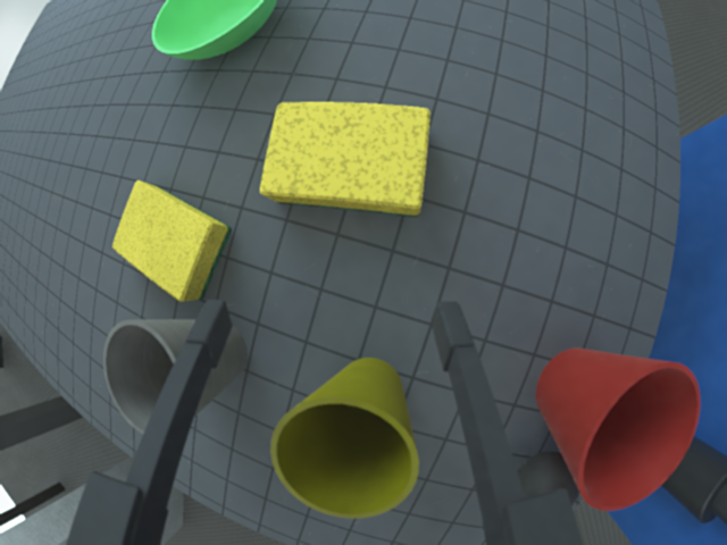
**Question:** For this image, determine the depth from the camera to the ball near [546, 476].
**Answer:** 17.1 centimeters

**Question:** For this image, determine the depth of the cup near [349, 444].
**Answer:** 18.8 centimeters

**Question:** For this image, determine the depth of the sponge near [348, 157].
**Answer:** 20.2 centimeters

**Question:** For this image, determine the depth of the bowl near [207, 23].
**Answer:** 25.2 centimeters

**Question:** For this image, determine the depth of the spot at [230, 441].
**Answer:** 25.0 centimeters

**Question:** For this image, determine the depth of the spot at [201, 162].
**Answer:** 25.3 centimeters

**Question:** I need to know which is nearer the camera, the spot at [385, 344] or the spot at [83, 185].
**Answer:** the spot at [385, 344]

